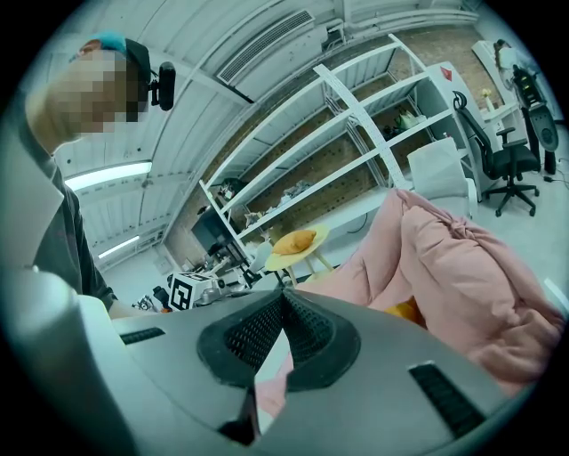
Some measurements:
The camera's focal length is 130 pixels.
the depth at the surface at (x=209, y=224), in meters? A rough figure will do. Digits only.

2.35

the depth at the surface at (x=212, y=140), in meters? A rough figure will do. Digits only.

2.25

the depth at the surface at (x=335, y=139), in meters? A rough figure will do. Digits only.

1.57

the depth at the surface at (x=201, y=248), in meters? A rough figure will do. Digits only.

3.43

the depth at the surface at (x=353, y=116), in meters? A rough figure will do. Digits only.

1.05

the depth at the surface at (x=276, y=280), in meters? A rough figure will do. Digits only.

1.37

